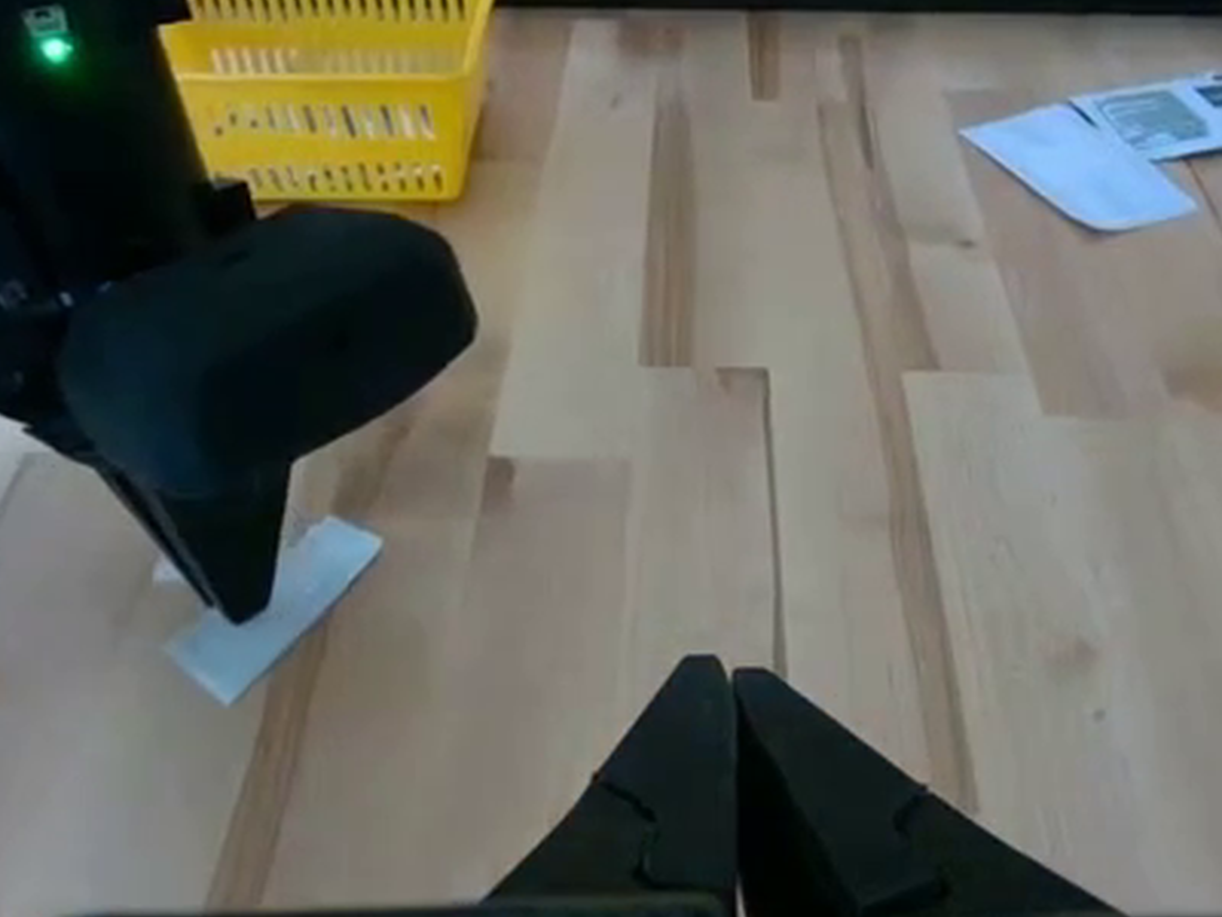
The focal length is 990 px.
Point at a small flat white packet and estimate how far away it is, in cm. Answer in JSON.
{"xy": [300, 582], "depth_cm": 27.3}
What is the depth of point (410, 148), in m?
0.370
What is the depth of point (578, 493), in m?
0.294
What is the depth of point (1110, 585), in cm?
27.2
